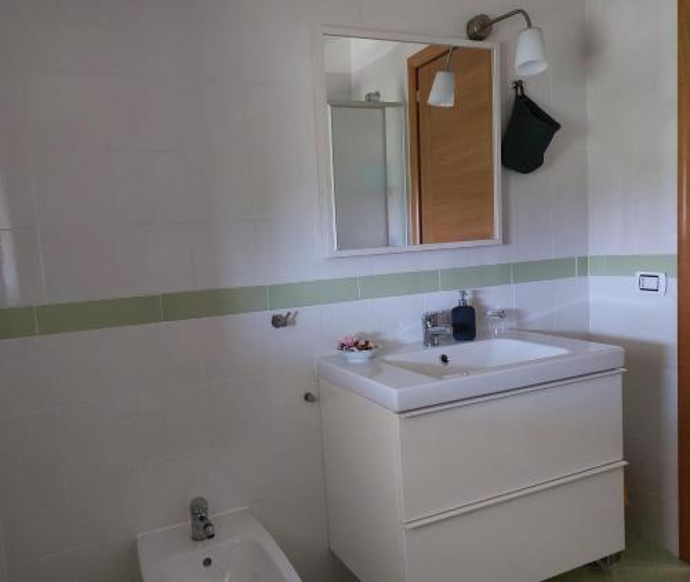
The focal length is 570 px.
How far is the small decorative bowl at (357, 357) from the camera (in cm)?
169.7
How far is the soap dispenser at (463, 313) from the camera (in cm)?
190.9
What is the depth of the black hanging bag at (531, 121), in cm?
198.1
